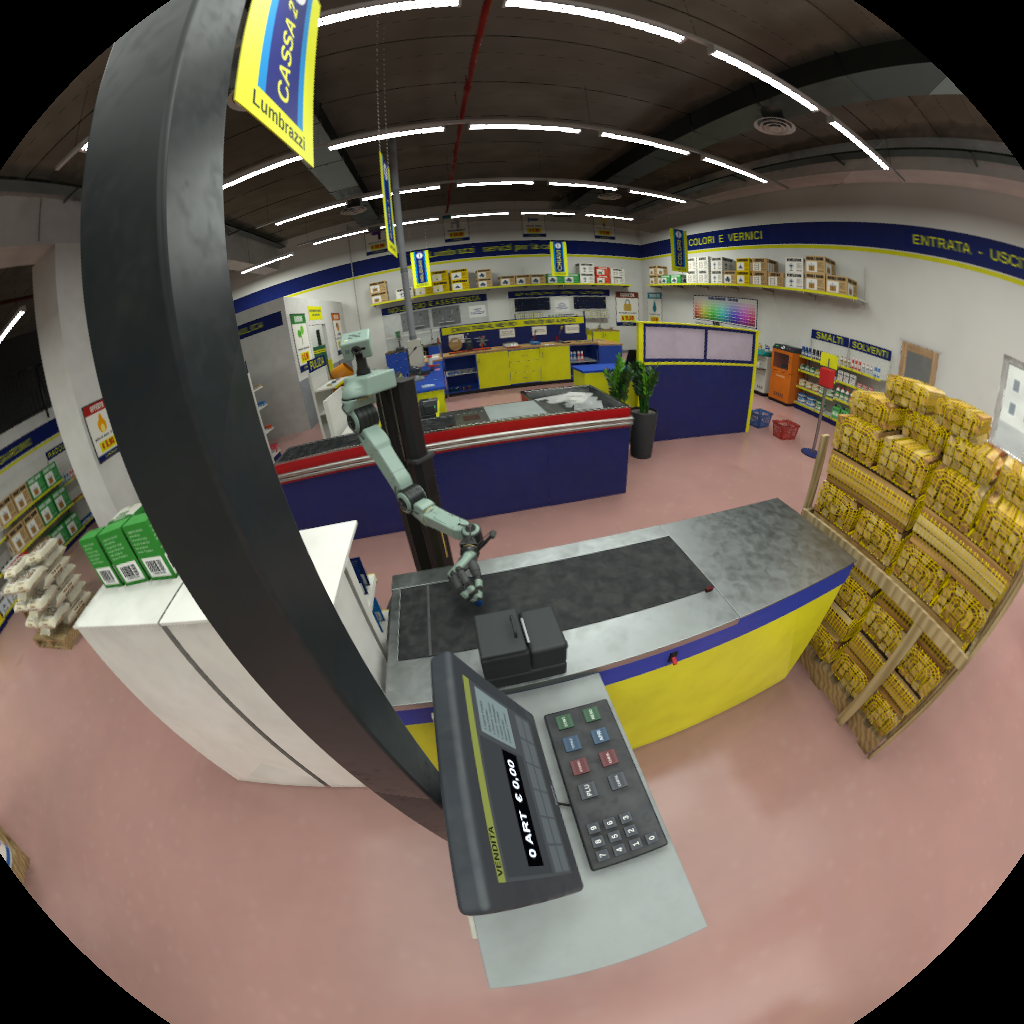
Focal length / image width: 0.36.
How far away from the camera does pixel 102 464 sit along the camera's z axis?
2.744 metres

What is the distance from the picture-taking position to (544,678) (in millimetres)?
931

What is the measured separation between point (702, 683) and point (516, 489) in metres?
2.317

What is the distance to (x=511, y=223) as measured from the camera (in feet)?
30.720

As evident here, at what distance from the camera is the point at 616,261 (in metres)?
10.502

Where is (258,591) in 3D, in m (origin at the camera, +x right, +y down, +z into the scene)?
(-0.218, 0.068, 0.262)

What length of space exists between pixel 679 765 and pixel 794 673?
0.929 meters

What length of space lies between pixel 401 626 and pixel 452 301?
1174.6cm

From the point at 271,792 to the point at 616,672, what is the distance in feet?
5.952

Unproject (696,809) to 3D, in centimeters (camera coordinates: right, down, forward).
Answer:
(80.4, 129.6, 110.6)

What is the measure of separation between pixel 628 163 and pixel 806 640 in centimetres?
860.1

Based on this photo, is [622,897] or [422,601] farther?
[422,601]

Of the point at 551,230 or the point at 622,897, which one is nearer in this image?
the point at 622,897

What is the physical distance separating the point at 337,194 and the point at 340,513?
23.607 feet

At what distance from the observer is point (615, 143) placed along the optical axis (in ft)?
15.406

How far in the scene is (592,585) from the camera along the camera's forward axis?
4.033ft

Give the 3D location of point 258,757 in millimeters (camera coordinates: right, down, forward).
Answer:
(-1101, 1067, 1094)

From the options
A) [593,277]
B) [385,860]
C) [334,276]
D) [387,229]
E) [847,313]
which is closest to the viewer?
[385,860]

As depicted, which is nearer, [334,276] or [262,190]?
[262,190]

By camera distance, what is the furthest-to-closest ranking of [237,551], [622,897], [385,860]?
[385,860]
[622,897]
[237,551]

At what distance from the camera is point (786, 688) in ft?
4.938

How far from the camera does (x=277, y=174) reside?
3923mm

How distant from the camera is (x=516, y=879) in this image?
29.8cm
